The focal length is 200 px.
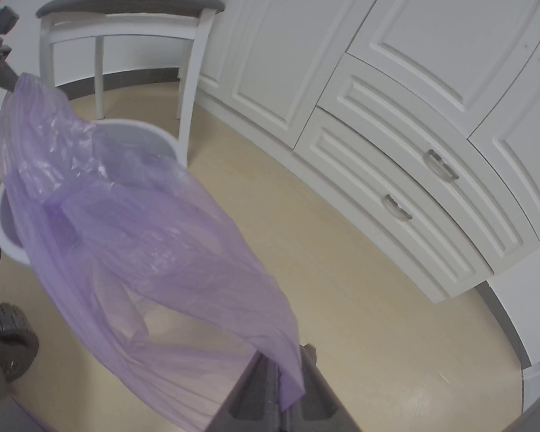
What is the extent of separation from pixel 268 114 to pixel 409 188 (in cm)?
54.2

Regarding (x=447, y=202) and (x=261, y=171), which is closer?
(x=447, y=202)

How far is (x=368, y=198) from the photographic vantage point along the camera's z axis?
59.6cm

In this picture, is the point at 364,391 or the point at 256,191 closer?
the point at 364,391

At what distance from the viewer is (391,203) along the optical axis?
0.551 m

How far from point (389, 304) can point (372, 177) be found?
1.284 feet

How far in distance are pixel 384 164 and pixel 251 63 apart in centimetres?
59.1

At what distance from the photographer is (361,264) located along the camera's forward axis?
0.556 metres

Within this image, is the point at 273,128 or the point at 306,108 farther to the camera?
the point at 273,128

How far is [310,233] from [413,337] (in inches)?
17.96

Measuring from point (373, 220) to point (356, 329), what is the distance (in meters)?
0.369

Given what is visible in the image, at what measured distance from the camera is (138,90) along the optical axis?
86.6 centimetres

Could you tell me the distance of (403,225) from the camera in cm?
54.9

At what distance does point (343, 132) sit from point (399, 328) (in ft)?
1.993

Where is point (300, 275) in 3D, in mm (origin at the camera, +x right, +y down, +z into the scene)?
(74, 141, 453)

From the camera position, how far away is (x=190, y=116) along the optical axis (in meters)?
0.443

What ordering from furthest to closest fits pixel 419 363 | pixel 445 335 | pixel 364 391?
1. pixel 445 335
2. pixel 419 363
3. pixel 364 391

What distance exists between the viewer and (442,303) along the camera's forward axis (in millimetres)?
588

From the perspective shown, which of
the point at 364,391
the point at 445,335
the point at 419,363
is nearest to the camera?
the point at 364,391

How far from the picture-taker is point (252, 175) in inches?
25.79

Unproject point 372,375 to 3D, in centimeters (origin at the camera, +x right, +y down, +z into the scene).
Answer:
(23.5, 35.7, 32.4)

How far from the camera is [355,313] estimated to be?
1.408 ft

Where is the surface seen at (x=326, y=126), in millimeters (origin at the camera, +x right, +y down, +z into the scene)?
(176, -287, 590)
